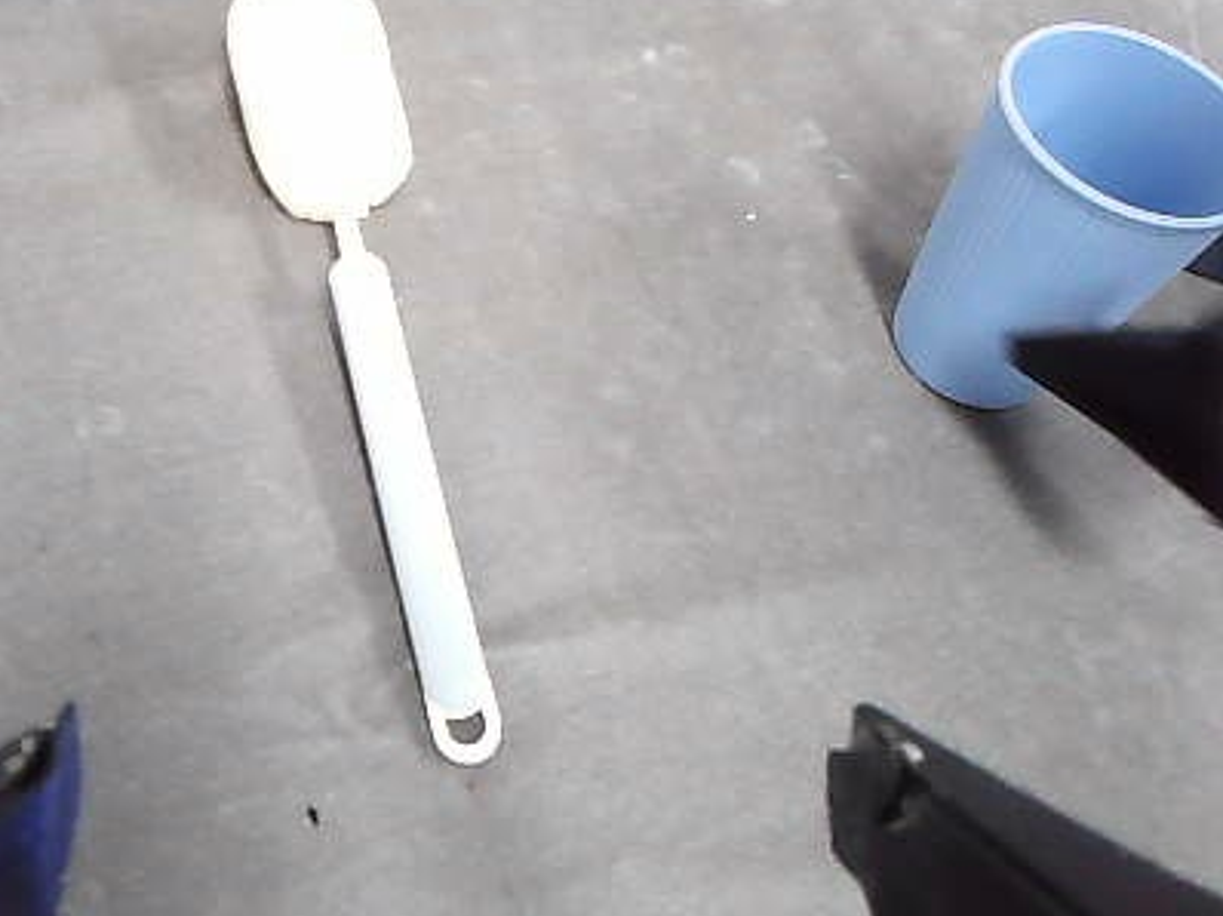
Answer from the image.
Q: Suppose the blue ribbed cup moved straight down the image without any sideways drift. Would it end up in the left half of the frame?
[a] no [b] yes
A: [a]
Q: If someone blew on the blue ribbed cup from the side facing away from the middle of the photo, which way would it drift in the image, right or left?
[a] left [b] right
A: [a]
